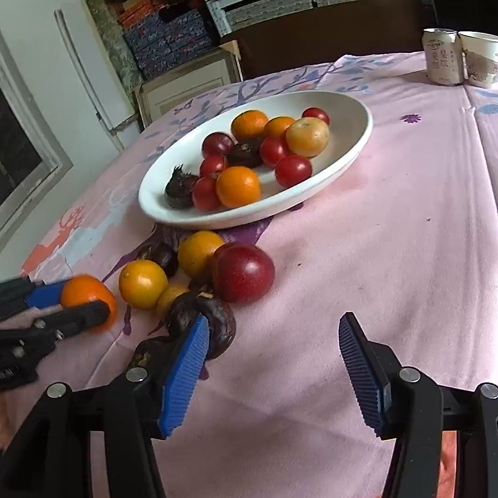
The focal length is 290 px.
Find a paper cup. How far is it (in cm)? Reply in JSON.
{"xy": [482, 48], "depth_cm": 25.5}
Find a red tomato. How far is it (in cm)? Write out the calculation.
Position in the image: (295, 168)
Opposite edges: (275, 178), (309, 161)
Apparent span = √((309 - 275)² + (178 - 161)²) = 38 px
Physical span ≈ 3.1 cm
Depth = focal length × physical span / apparent span = 290 × 3.1 / 38 = 23.7 cm
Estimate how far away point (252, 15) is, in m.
0.981
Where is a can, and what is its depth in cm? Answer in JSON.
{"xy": [443, 50], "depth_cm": 29.8}
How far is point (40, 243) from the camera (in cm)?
38.1
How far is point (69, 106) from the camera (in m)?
1.025
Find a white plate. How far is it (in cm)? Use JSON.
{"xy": [349, 115], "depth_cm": 27.9}
